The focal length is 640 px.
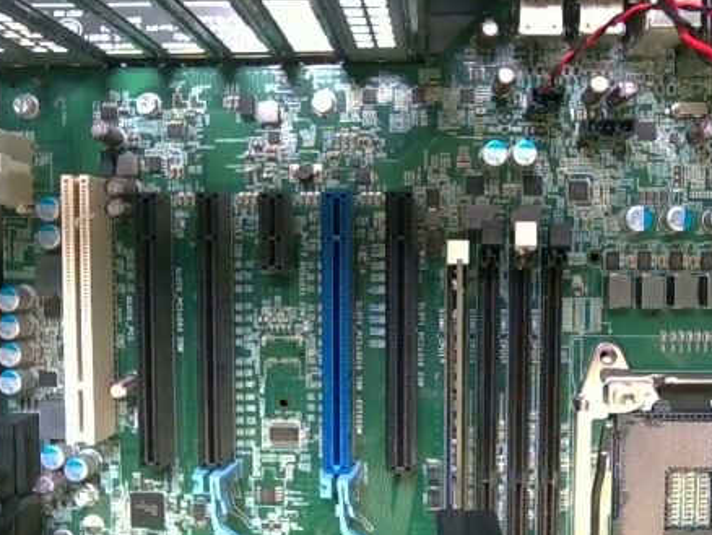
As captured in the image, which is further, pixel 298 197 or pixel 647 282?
pixel 298 197

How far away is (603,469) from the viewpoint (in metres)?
0.201

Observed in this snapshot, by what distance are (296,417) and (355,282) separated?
50 millimetres

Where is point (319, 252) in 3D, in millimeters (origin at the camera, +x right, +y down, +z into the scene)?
(-12, -5, 215)

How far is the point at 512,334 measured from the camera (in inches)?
8.05

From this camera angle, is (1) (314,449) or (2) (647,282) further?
(1) (314,449)

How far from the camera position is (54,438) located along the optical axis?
22.4 cm

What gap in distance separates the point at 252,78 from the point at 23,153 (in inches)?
3.12

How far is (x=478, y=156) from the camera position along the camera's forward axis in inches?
8.13

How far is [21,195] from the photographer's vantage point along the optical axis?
0.220 m

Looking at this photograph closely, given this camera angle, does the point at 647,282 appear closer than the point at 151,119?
Yes

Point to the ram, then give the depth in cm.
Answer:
(459, 379), 19.1 cm

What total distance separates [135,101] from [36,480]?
130 mm

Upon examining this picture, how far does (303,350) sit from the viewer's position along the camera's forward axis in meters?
0.216

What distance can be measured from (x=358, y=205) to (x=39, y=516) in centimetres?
15.1

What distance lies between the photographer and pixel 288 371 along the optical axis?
0.710 feet

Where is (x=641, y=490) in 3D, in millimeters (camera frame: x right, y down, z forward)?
(94, 73, 200)

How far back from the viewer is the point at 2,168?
0.682 ft
